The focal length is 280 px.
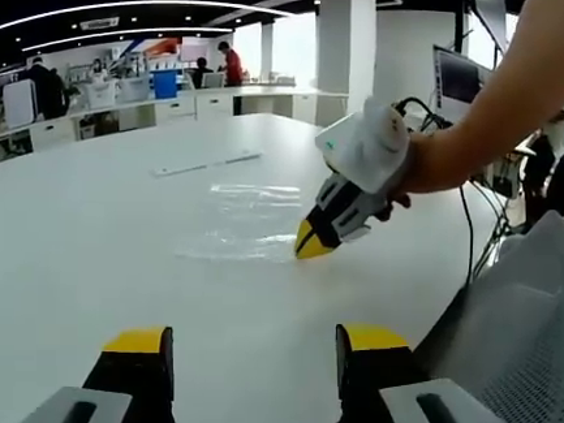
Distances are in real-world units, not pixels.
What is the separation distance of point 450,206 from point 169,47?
715.5 centimetres

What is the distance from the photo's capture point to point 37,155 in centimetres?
71.1

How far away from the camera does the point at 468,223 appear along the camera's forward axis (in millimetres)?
460

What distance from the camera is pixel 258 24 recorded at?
5.78m

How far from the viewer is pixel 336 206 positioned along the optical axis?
0.973 ft

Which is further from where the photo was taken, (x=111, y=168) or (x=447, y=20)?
(x=447, y=20)

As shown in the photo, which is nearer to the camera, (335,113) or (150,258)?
(150,258)

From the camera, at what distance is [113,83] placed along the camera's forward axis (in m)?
1.92

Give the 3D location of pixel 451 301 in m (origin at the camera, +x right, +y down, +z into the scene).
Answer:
(0.214, 0.113, 0.285)

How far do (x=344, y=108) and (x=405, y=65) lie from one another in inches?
64.37

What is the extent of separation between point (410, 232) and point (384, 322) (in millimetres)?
211

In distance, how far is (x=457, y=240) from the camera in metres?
0.41

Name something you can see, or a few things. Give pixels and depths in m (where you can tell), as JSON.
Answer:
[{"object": "white round table", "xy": [24, 266], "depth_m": 0.260}, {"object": "grey mesh chair", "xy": [538, 329]}, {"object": "clear plastic zip bag", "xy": [242, 219]}]

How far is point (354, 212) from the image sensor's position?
27.7cm

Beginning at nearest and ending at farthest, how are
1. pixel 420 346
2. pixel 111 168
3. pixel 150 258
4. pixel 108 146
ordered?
pixel 420 346, pixel 150 258, pixel 111 168, pixel 108 146

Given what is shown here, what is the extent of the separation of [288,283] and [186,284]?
0.12 metres

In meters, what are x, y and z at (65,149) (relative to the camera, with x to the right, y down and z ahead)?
(-0.803, -0.229, 0.780)

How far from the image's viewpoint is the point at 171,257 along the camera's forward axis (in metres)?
0.34
